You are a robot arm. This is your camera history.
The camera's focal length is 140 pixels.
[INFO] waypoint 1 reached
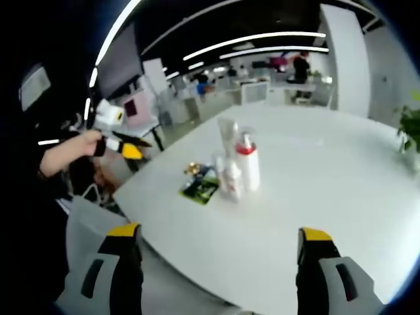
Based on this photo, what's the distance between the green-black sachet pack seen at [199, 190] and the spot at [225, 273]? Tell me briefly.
roughly 24.8 centimeters
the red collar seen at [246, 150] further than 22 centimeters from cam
Yes.
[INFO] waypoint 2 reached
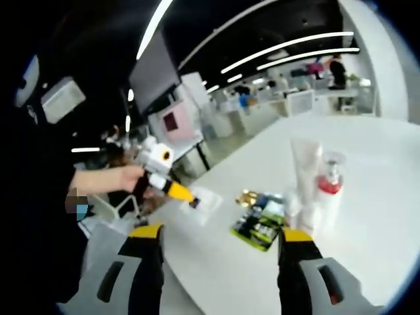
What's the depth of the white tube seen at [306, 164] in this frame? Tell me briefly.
Roughly 19.1 centimeters from the viewpoint.
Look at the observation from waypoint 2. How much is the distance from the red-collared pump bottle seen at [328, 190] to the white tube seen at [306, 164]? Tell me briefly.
5.7 centimeters or so.
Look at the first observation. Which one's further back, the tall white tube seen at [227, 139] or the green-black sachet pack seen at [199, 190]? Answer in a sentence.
My answer is the green-black sachet pack.
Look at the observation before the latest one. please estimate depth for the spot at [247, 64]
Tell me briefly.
Close to 379.0 centimeters.
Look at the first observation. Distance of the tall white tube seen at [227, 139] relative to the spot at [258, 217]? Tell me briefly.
Straight line: 19.4 centimeters.
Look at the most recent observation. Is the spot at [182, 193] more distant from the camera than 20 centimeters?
Yes.
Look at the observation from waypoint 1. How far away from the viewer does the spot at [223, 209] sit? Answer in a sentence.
It's 32.9 centimeters away.
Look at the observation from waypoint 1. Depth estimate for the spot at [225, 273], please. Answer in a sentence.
I'd say 20.0 centimeters.
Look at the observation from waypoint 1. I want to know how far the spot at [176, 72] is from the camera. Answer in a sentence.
The spot at [176, 72] sits about 417.5 centimeters away.
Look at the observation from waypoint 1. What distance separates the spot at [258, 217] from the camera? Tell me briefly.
Estimated at 28.7 centimeters.
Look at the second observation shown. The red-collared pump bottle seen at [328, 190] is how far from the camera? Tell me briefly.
Approximately 15.3 centimeters.
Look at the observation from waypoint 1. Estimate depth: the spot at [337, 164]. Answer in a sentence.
The spot at [337, 164] sits about 33.5 centimeters away.
